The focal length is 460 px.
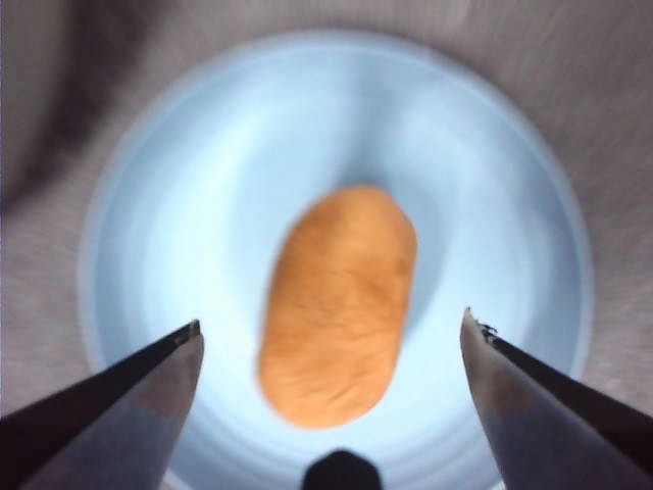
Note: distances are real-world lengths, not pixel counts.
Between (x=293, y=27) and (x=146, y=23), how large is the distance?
2.53 inches

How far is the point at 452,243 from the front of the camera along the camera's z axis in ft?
0.655

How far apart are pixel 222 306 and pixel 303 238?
0.072 meters

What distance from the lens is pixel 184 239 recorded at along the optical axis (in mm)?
203

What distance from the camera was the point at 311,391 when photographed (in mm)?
154

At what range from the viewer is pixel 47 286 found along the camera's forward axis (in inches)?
8.55

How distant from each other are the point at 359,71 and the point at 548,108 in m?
0.082

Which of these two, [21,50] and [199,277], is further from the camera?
[199,277]

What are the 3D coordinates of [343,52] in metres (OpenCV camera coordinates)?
(0.003, -0.072, 0.174)

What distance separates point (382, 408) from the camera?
0.686ft

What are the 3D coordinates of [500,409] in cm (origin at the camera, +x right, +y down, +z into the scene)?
(3.9, 3.9, 10.9)

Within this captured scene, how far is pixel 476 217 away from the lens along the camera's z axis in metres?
0.197

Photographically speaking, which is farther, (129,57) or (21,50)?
(129,57)

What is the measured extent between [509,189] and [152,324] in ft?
0.543

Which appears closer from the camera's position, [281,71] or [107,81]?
[281,71]

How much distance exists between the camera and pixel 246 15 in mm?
198

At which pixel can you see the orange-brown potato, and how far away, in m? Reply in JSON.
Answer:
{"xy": [339, 304], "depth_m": 0.149}

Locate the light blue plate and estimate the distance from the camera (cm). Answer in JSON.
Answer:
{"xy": [204, 153], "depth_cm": 19.4}

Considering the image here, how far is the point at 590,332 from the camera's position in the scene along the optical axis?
20.2 centimetres
